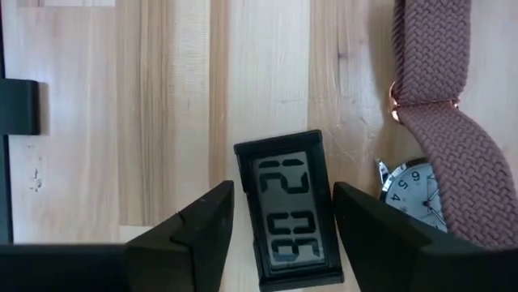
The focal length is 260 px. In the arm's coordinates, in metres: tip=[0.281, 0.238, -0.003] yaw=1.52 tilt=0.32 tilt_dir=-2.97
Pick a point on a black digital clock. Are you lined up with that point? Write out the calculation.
Black digital clock: at (288, 212)
Where the gripper would land: (285, 192)
Gap right in the picture ≈ 0.001 m
Gap up in the picture ≈ -0.008 m
Picture right, in the arm's axes = (cos(yaw), sin(yaw)) = (cos(1.52), sin(1.52)) = (0.051, 0.999)
Picture up, in the arm's axes = (-sin(yaw), cos(yaw)) = (-0.999, 0.051)
Move = gap right · picture right + gap up · picture up = 0.001 · (0.051, 0.999) + (-0.008) · (-0.999, 0.051) = (0.008, 0.001) m
Goal = tip + move = (0.281, 0.238) + (0.008, 0.001) = (0.289, 0.239) m
Distance to move = √(0.008² + 0.001²) = 0.008 m
Lined up (within 0.02 m)? 0.008 < 0.02, so yes
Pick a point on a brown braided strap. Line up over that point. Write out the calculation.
Brown braided strap: at (434, 105)
Where the gripper would land: (285, 192)
Gap right in the picture ≈ 0.055 m
Gap up in the picture ≈ 0.035 m
Picture right, in the arm's axes = (cos(yaw), sin(yaw)) = (cos(1.52), sin(1.52)) = (0.051, 0.999)
Picture up, in the arm's axes = (-sin(yaw), cos(yaw)) = (-0.999, 0.051)
Move = gap right · picture right + gap up · picture up = 0.055 · (0.051, 0.999) + 0.035 · (-0.999, 0.051) = (-0.032, 0.057) m
Goal = tip + move = (0.281, 0.238) + (-0.032, 0.057) = (0.249, 0.295) m
Distance to move = √((-0.032)² + 0.057²) = 0.065 m
Lined up to begin with (within 0.02 m)? 0.065 ≥ 0.02, so no
